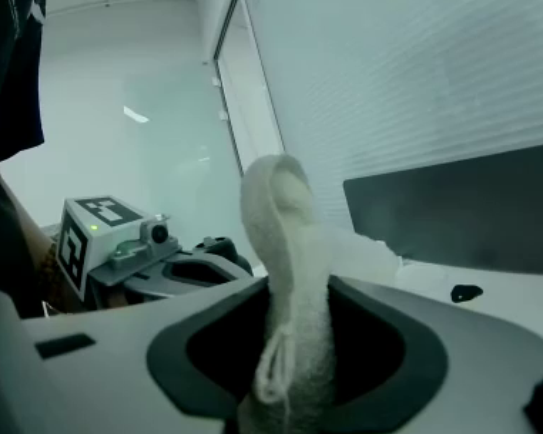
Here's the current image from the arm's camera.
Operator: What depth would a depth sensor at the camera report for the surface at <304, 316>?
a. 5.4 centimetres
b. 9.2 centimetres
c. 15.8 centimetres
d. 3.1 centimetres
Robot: b
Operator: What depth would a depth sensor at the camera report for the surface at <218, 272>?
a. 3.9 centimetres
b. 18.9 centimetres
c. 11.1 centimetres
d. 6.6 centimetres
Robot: b
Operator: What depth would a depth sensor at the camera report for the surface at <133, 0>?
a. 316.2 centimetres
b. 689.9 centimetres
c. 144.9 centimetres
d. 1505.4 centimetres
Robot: c
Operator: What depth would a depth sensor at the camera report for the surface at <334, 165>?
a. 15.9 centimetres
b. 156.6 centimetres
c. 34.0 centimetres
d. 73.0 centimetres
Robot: d
